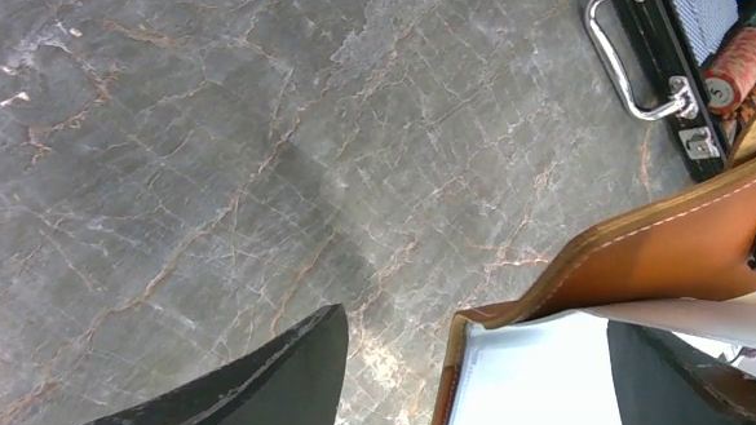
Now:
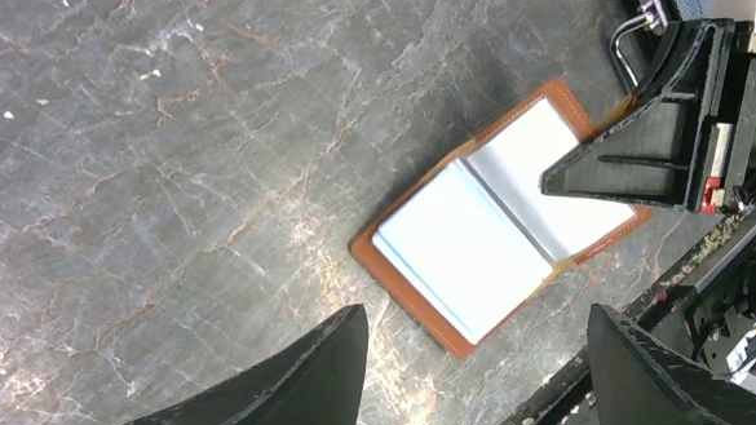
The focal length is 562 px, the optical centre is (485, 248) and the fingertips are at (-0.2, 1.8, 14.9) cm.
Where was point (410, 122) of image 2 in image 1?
[358, 126]
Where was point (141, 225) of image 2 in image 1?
[26, 289]
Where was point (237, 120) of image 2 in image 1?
[139, 146]
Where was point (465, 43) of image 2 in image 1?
[418, 26]
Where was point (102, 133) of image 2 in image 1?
out of view
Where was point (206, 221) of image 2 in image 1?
[113, 274]
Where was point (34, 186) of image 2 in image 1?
out of view
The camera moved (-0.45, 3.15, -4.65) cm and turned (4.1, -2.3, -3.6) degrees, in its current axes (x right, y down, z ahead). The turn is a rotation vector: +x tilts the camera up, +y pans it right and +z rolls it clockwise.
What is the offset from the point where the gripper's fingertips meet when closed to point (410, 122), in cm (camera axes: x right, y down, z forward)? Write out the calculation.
Same point in image 1: (358, 126)
Lens distortion: small
With the camera's turn undone = (358, 126) rotated by (-4.1, 2.3, 3.6) degrees = (389, 161)
Disparity in y = 161 - 122 = 39 px
Pixels from centre = 161 - 248 = -87 px
Depth = (focal length × move down - pixels from centre × move ahead) / disparity = (562 × 3.15 - (-87) × (-4.65)) / 39 = (1770.3 - 404.55) / 39 = 1365.75 / 39 = 35.0 cm
Right of the camera = (x - centre x) × depth / focal length = (410 - 485) × 35.0 / 562 = -4.7 cm
Down from the camera = (y - centre y) × depth / focal length = (122 - 248) × 35.0 / 562 = -7.8 cm
From the fingertips = (right, down, depth) - fingertips = (-4.7, -7.8, 35.0) - (-0.2, 1.8, 14.9) = (-4.5, -9.6, 20.1) cm
Is that point where the fingertips would close? no
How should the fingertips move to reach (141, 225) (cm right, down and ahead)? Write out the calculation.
Same point in image 1: (26, 289)
Lens distortion: small
With the camera's turn undone = (26, 289) rotated by (-4.1, 2.3, 3.6) degrees = (57, 300)
Disparity in x = 57 - 141 = -84 px
Pixels from centre = 57 - 485 = -428 px
Depth = (focal length × move right - pixels from centre × move ahead) / disparity = (562 × (-0.45) - (-428) × (-4.65)) / (-84) = (-252.9 - 1990.2) / (-84) = -2243.1 / (-84) = 26.7 cm
Right of the camera ≈ -16.5 cm
Down from the camera ≈ -1.1 cm
From the fingertips = (right, down, depth) - fingertips = (-16.5, -1.1, 26.7) - (-0.2, 1.8, 14.9) = (-16.3, -2.9, 11.8) cm
Is that point where the fingertips would close? no
